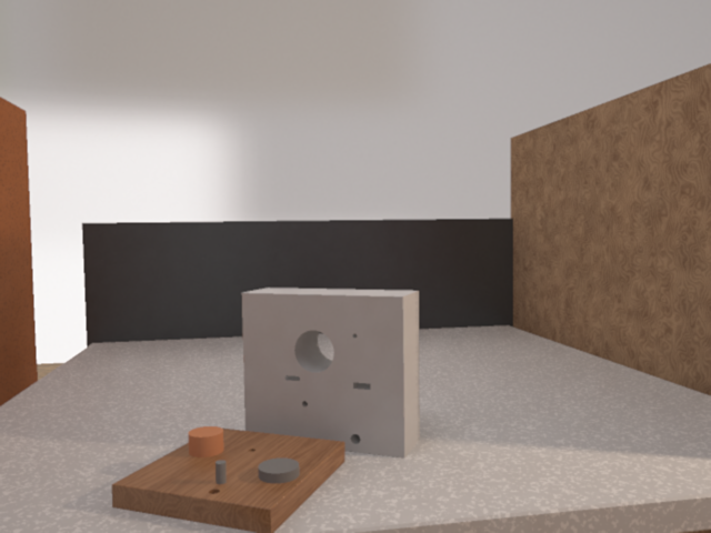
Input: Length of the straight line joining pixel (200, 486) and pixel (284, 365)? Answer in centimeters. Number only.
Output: 16.7
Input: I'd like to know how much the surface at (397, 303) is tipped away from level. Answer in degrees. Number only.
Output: 90
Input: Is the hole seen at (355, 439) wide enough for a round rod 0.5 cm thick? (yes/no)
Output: Yes
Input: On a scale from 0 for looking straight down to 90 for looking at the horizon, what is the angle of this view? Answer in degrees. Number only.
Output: 87
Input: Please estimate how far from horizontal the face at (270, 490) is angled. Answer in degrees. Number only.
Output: 0
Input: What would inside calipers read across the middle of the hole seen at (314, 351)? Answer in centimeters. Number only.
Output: 4.3
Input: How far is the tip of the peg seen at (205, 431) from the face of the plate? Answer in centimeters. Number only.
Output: 1.8
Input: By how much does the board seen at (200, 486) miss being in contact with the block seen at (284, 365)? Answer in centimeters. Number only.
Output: 2.4
